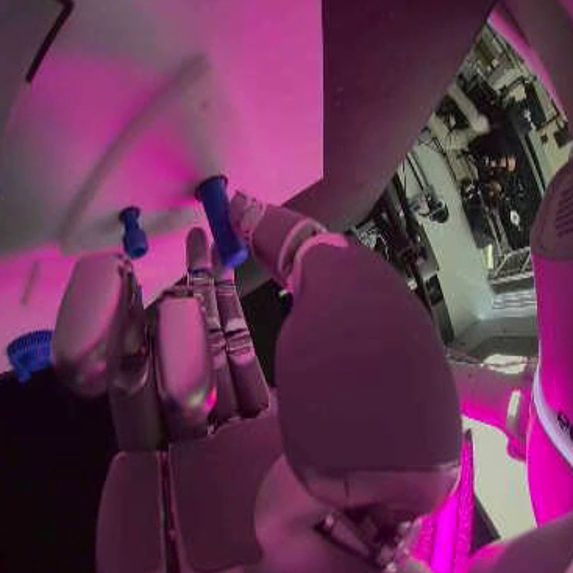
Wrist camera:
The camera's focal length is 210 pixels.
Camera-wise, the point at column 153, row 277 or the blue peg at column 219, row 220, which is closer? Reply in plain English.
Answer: Of the two, the point at column 153, row 277 and the blue peg at column 219, row 220, the one nearest the camera is the blue peg at column 219, row 220.
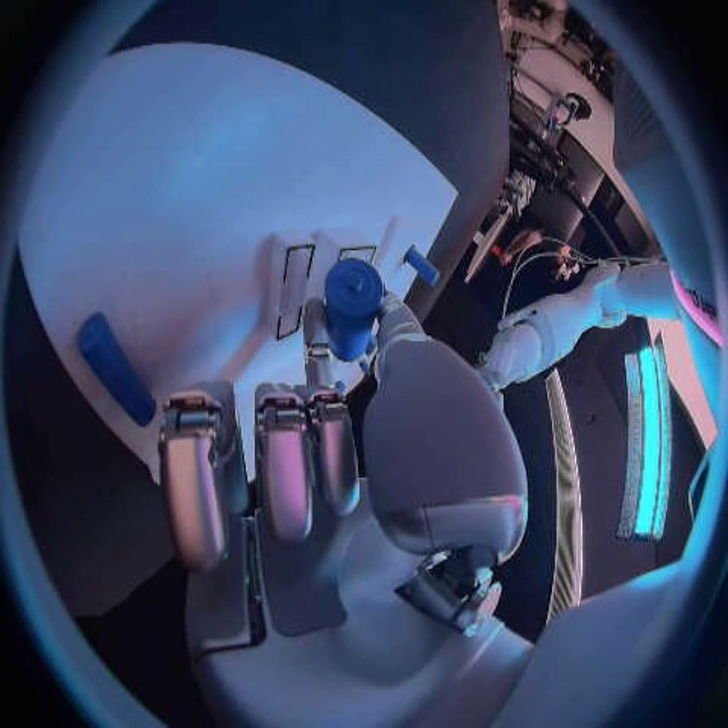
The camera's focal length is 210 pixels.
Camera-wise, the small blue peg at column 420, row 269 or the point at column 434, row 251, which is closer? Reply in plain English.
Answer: Of the two, the small blue peg at column 420, row 269 and the point at column 434, row 251, the one nearest the camera is the small blue peg at column 420, row 269.
